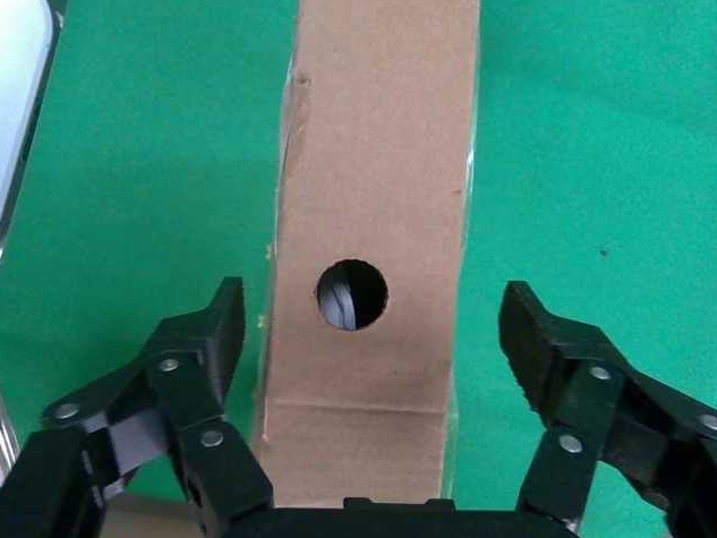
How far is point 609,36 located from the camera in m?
0.403

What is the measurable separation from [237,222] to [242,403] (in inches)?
5.20

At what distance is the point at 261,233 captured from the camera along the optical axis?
1.194ft

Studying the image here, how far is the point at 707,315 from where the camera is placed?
404 millimetres

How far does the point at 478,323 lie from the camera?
0.382m

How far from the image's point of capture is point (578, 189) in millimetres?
395

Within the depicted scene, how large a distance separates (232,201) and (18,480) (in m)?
0.300

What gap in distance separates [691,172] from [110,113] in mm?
457

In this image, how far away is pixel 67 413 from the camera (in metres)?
0.094

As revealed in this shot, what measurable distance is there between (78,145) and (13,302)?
4.92 inches

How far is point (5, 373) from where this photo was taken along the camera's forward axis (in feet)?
1.144

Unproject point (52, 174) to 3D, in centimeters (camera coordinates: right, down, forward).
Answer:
(-22.5, -6.9, 35.6)

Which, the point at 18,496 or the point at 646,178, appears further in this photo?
the point at 646,178

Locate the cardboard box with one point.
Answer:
[370, 168]

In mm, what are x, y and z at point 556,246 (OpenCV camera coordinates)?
(155, -18, 391)

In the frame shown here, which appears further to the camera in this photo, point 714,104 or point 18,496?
point 714,104

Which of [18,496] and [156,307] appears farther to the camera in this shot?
[156,307]

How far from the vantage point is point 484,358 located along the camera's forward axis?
0.377 m
